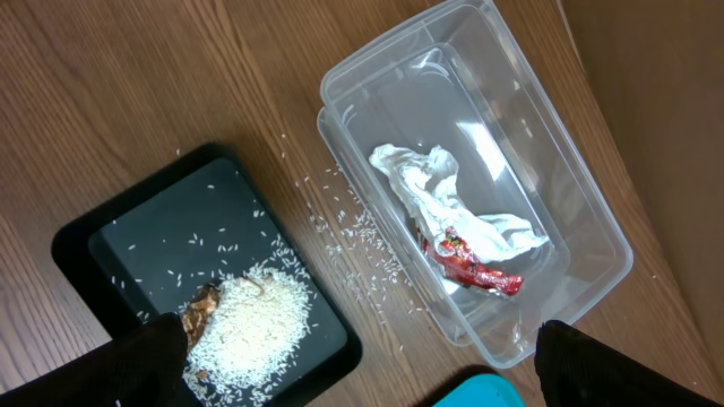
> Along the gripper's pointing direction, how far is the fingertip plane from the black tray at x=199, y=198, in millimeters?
Roughly 275 mm ahead of the tips.
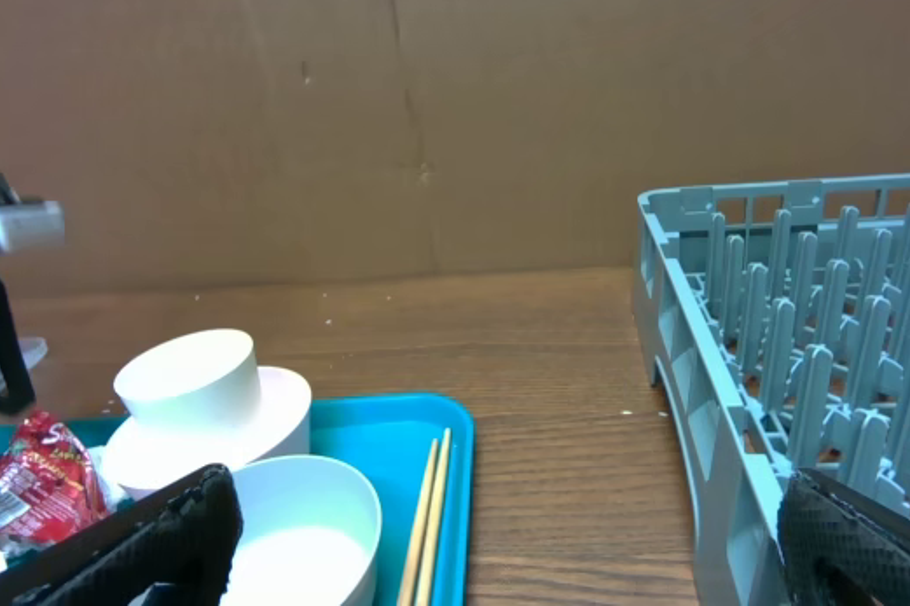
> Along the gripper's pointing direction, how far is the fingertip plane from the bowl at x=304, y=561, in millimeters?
Roughly 141 mm ahead of the tips.
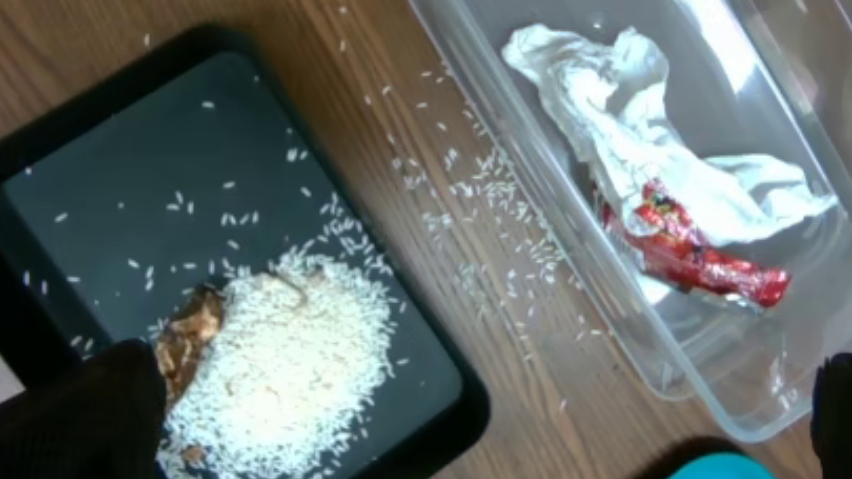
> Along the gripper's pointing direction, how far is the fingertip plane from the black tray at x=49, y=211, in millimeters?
Roughly 243 mm ahead of the tips.
